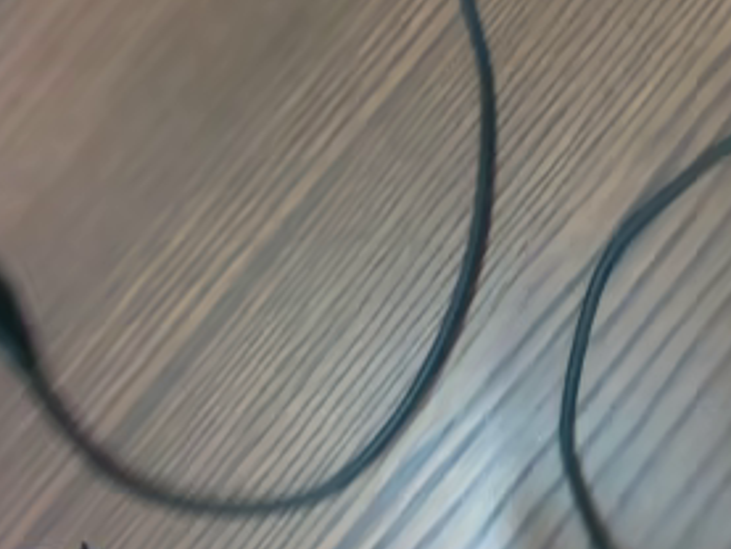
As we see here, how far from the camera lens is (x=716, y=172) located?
0.804 ft

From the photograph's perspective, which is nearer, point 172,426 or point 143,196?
point 172,426

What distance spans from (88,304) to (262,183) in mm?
73

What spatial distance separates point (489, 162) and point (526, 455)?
0.304 feet

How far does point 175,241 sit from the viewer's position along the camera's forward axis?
0.307 meters

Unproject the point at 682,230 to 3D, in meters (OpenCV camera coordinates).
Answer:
(0.095, -0.013, 0.245)

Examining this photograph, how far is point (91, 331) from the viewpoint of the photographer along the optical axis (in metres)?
0.311

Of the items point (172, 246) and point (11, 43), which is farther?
point (11, 43)

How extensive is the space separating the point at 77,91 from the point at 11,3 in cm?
5.2

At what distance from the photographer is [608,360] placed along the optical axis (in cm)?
24.5

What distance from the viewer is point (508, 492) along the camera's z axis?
247 millimetres

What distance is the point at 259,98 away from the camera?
0.308 m

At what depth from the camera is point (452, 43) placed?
0.287 meters

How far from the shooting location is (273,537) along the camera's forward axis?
27.0 cm

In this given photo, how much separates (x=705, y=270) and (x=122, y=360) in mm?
192

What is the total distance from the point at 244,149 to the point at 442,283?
0.286ft

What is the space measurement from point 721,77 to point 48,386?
244 millimetres

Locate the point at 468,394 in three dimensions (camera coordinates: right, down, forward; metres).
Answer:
(0.032, 0.036, 0.257)

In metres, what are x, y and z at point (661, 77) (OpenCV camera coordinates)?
(0.093, -0.062, 0.258)

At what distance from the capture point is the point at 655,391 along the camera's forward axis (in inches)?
9.35

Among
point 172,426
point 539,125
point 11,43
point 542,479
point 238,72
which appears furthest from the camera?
point 11,43

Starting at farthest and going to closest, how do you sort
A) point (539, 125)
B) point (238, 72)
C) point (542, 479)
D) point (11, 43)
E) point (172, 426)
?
point (11, 43) → point (238, 72) → point (172, 426) → point (539, 125) → point (542, 479)

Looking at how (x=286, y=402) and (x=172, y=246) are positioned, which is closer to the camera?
(x=286, y=402)
